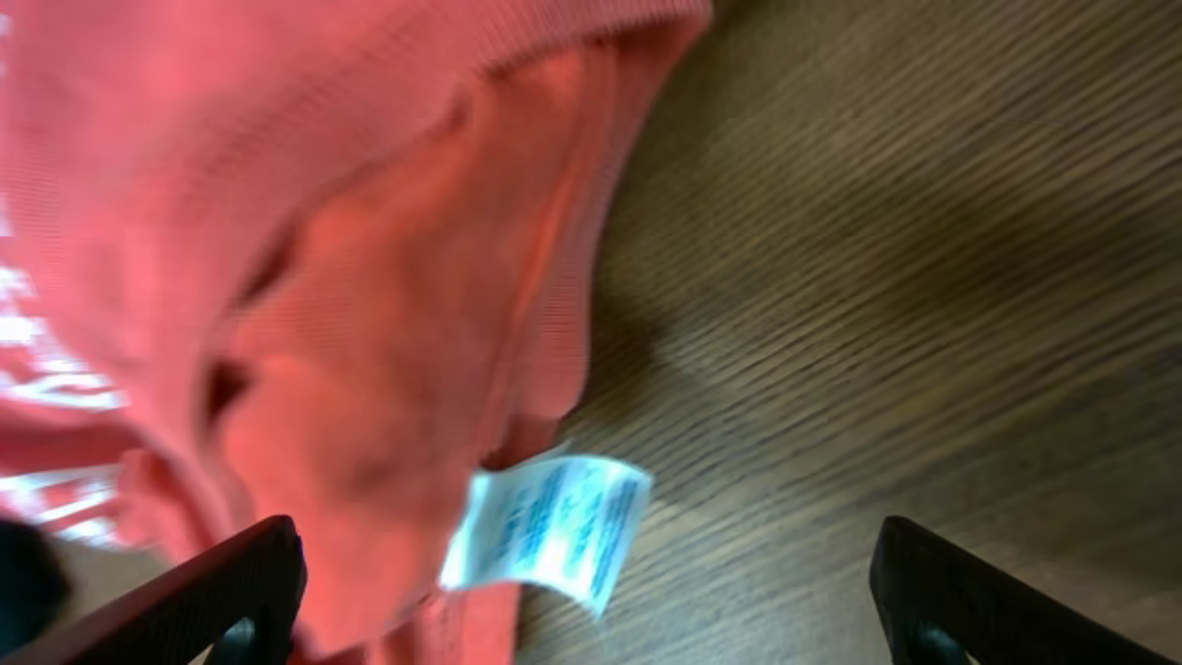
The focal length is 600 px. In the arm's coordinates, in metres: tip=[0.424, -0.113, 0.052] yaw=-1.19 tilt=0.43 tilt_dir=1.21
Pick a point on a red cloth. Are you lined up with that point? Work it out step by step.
Red cloth: at (366, 239)
Going straight down, the gripper lands at: (662, 433)
Gap right in the picture: about -0.040 m
Gap up in the picture: about 0.048 m
Picture right, in the arm's axes = (cos(yaw), sin(yaw)) = (cos(-1.19), sin(-1.19)) = (0.372, -0.928)
Picture up, in the arm's axes = (-sin(yaw), cos(yaw)) = (0.928, 0.372)
Move = gap right * picture right + gap up * picture up = -0.040 * (0.372, -0.928) + 0.048 * (0.928, 0.372) = (0.030, 0.055) m
Target = tip + move = (0.424, -0.113) + (0.030, 0.055) = (0.454, -0.058) m
Length of the move = sqrt(0.030^2 + 0.055^2) = 0.063 m
Lined up (within 0.02 m)? 0.063 >= 0.02, so no
